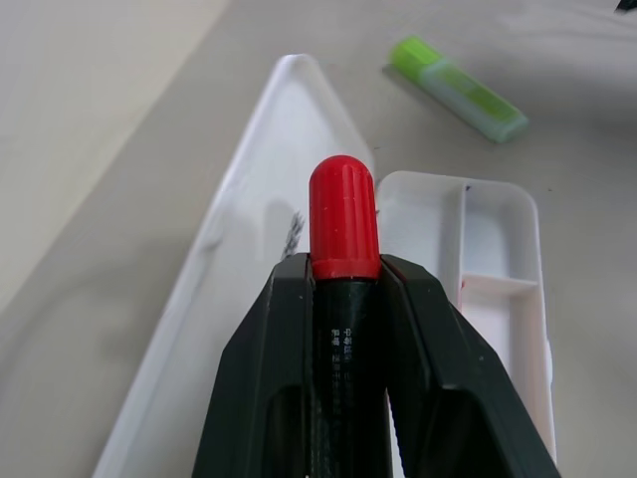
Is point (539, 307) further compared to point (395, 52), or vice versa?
point (395, 52)

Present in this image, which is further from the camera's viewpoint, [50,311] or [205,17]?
[205,17]

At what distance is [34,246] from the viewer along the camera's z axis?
0.262 meters

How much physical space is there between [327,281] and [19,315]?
238 mm

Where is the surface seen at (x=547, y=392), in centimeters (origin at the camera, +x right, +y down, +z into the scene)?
(10.0, 6.7, 17.0)

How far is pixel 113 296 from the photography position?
0.759 feet

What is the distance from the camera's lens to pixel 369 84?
296mm

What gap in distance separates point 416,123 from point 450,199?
6.9 cm

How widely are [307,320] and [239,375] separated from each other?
0.014m

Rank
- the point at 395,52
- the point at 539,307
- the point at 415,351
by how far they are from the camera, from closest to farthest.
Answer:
the point at 415,351 → the point at 539,307 → the point at 395,52

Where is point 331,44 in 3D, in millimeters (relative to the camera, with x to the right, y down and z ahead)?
(11, -165, 327)

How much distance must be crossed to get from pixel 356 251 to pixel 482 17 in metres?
0.322

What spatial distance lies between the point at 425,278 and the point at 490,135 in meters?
0.212

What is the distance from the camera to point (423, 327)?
64mm

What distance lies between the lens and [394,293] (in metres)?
0.077

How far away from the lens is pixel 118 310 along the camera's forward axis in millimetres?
225

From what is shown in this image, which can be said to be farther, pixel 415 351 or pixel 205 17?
pixel 205 17

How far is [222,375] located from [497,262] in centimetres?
18.1

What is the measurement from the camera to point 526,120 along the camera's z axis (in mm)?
253

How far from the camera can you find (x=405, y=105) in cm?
28.0

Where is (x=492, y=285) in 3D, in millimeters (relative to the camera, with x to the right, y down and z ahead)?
(88, 23, 197)

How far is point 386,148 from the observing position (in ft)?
0.855

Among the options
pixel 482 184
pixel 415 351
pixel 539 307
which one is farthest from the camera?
pixel 482 184
